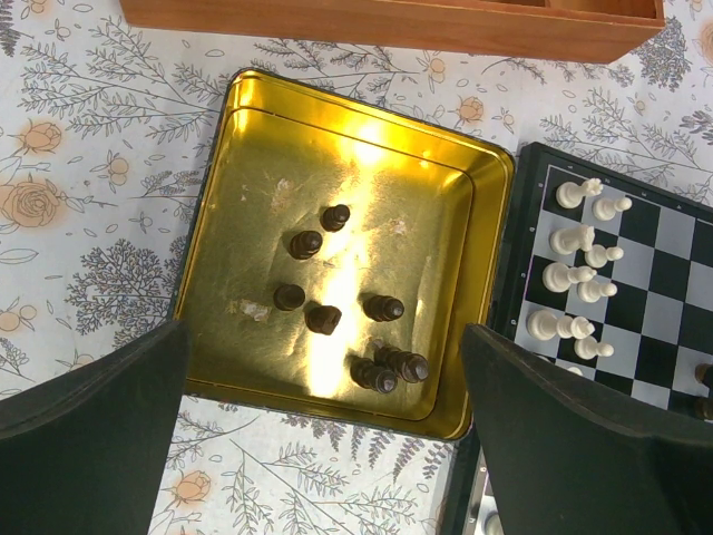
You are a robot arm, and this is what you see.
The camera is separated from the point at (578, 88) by 36cm.
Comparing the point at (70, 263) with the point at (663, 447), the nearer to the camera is the point at (663, 447).
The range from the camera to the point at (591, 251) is 33cm.
